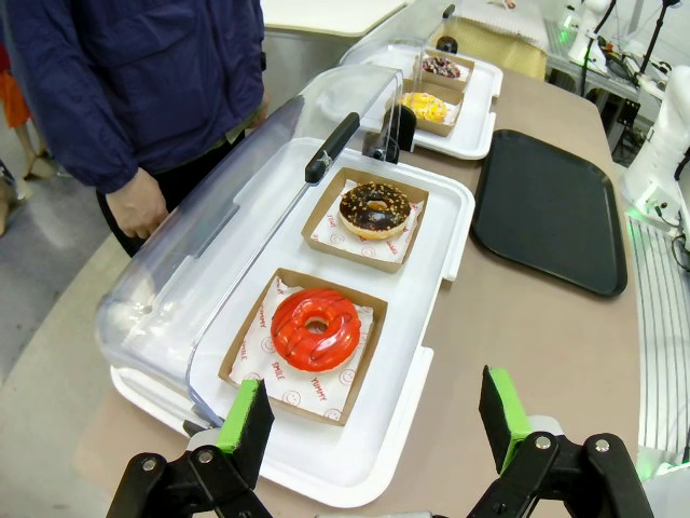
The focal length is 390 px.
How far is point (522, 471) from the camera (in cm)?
7.9
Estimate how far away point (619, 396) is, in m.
0.382
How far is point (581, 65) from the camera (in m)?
1.441
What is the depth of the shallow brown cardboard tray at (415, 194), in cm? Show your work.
Physical size ~ 13.8 cm
Opposite edges: (317, 203), (417, 234)
Size in the image = sqrt((417 - 317)**2 + (234 - 203)**2) = 105 px
Distance from the camera = focal length * physical size / size in the image = 390 * 13.8 / 105 = 51.3 cm
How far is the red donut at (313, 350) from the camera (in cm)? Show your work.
Physical size ~ 8.8 cm
Opposite edges: (285, 298), (345, 359)
Size in the image = sqrt((345 - 285)**2 + (359 - 298)**2) = 86 px
Distance from the camera = focal length * physical size / size in the image = 390 * 8.8 / 86 = 39.9 cm
